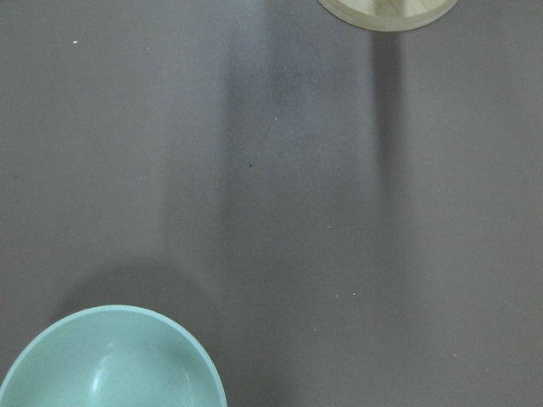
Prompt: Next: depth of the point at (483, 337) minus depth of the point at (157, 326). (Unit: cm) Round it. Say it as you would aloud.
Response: four centimetres

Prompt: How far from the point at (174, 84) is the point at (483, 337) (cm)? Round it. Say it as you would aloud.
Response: thirty-one centimetres

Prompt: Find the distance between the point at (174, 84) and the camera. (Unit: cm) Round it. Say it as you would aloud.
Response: thirty-two centimetres

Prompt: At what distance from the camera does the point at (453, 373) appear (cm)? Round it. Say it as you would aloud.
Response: twenty-eight centimetres

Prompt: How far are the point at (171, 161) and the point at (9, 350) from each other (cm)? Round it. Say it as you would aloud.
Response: eighteen centimetres

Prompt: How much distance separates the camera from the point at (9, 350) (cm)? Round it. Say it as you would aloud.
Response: twenty-eight centimetres

